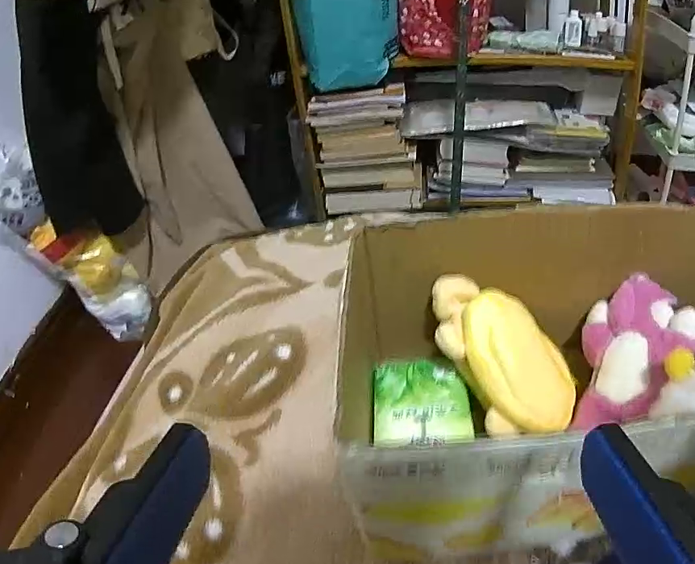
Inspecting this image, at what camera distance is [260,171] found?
106.9cm

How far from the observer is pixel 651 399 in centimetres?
22.0

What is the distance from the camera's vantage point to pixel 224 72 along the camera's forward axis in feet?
3.12

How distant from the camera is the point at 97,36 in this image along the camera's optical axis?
0.70 metres

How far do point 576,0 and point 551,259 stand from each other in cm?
98.5

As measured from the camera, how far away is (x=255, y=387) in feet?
1.12

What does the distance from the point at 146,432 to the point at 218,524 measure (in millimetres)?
102

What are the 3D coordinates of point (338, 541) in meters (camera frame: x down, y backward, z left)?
(0.138, -0.241, 0.008)

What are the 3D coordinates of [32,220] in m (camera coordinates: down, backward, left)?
(-0.119, -0.812, 0.607)

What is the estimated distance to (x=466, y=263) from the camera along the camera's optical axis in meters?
0.28

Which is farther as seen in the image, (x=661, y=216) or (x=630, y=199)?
(x=630, y=199)

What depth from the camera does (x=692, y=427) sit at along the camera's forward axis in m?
0.14

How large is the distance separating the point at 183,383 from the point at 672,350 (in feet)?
1.08

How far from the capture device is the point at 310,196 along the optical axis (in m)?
1.09

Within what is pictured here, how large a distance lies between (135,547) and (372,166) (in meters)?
0.99

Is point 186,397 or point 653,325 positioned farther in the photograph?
point 186,397

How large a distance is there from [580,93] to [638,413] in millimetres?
918

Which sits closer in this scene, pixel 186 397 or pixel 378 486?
pixel 378 486

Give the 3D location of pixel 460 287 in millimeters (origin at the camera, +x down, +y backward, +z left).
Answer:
(3, -267, -62)

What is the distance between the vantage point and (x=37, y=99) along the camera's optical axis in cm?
69.4

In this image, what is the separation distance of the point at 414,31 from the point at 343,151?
0.28 meters

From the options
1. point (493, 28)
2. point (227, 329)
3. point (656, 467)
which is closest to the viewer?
point (656, 467)

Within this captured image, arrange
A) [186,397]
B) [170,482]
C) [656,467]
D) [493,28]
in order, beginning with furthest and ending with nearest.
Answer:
[493,28] > [186,397] > [656,467] > [170,482]
